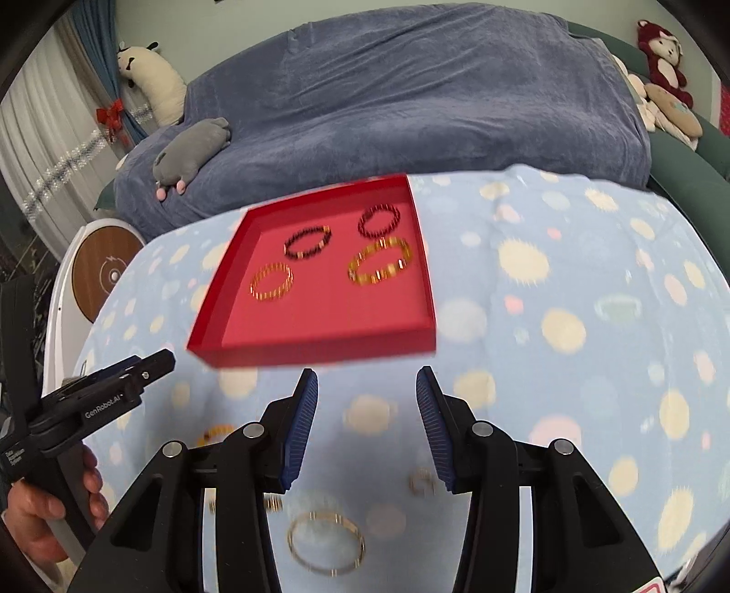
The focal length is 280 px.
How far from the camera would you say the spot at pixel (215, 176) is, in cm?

87.4 cm

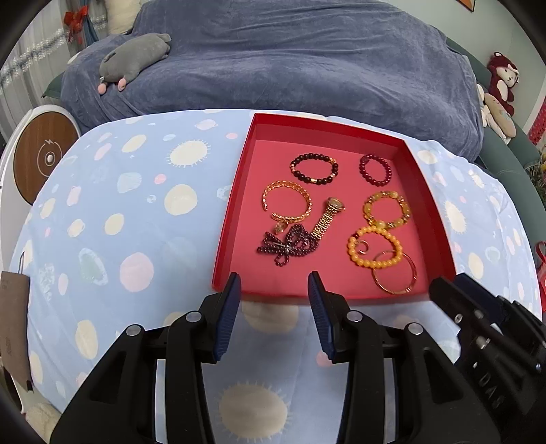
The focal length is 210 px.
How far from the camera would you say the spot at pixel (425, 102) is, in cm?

64.9 cm

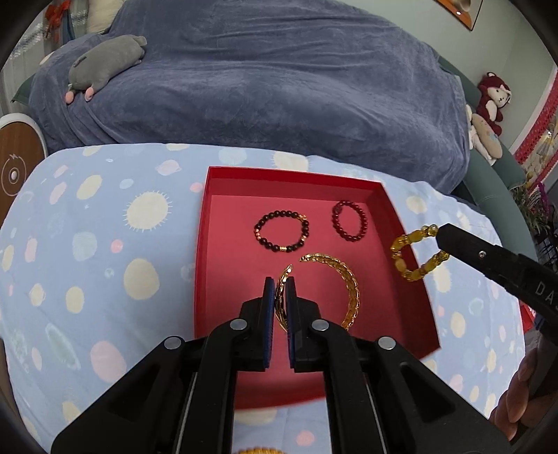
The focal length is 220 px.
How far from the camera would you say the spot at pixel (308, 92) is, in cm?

65.3 cm

